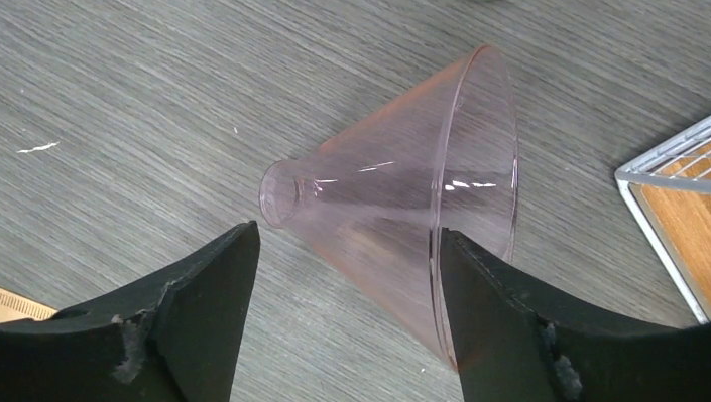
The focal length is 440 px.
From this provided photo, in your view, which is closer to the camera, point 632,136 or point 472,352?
point 472,352

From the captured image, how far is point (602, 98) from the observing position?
20.0 cm

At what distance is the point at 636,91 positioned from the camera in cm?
19.8

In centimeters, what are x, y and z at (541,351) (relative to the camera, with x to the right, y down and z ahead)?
(2.9, 2.4, 7.0)

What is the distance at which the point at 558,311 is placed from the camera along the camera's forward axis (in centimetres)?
7.6

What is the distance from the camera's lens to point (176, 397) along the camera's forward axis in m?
0.084

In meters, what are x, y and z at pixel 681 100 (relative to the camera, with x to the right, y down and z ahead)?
(0.150, -0.046, 0.197)

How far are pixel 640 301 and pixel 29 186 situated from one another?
321 mm

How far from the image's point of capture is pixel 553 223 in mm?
209

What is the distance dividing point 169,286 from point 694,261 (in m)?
0.214

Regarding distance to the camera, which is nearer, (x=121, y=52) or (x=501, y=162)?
(x=501, y=162)

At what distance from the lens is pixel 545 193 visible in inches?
8.17

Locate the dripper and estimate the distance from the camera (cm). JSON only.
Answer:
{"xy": [409, 184], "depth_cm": 19.6}

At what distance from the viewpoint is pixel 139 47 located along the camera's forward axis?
0.728 feet

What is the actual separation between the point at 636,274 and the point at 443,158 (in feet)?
0.363

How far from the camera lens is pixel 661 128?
7.82 inches

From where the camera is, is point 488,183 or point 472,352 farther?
point 488,183

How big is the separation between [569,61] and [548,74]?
0.036 ft
